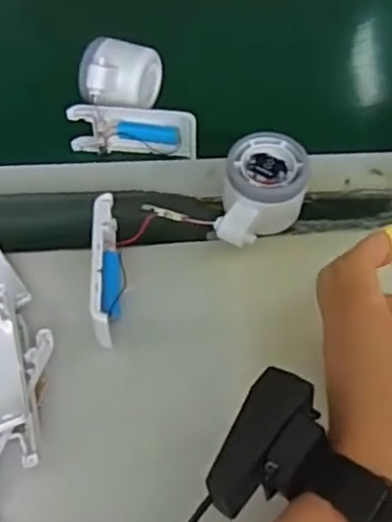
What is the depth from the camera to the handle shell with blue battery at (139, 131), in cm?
54.6
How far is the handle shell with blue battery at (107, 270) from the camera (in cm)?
45.1
